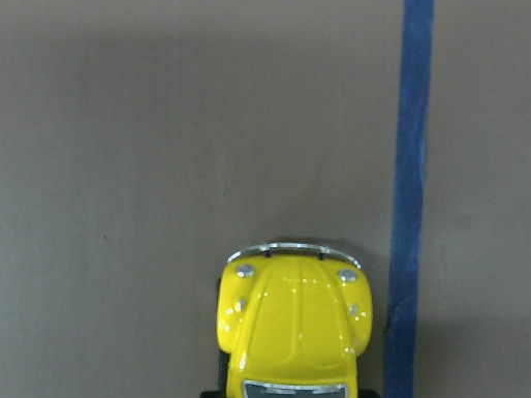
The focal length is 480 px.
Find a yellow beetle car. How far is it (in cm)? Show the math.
Pixel: (294, 300)
Opposite edges: (227, 368), (356, 368)
Size in pixels = 356 - 227 = 129 px
Actual size ≈ 3.8 cm
Depth = focal length * actual size / size in pixels = 480 * 3.8 / 129 = 14.1 cm
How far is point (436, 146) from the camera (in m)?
0.167
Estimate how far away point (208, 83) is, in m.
0.164
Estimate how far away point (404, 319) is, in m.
0.172
